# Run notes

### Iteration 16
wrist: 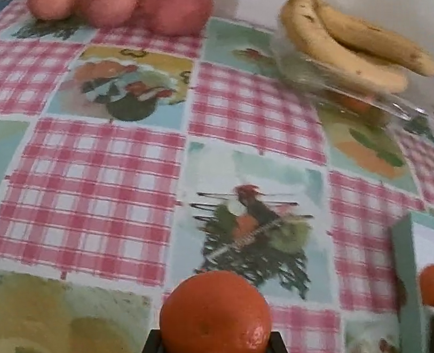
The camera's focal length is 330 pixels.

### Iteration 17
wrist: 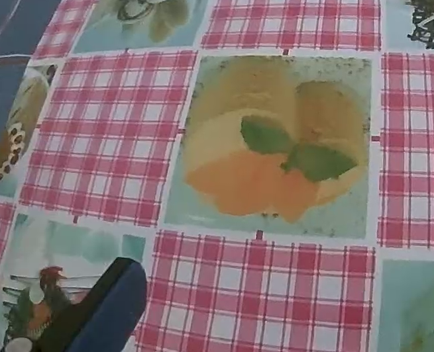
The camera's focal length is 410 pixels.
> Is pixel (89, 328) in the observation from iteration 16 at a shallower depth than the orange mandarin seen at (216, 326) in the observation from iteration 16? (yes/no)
No.
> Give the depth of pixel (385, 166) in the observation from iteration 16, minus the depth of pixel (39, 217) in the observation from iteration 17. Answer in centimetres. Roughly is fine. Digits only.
4
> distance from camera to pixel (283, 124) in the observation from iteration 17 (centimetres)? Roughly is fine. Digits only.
23
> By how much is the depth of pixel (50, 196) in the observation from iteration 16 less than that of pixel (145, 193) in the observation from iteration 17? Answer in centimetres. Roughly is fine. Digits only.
4
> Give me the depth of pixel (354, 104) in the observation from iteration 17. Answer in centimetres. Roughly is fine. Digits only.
22
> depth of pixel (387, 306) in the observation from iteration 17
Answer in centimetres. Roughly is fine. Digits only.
18
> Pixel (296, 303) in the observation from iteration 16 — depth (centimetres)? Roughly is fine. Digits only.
20
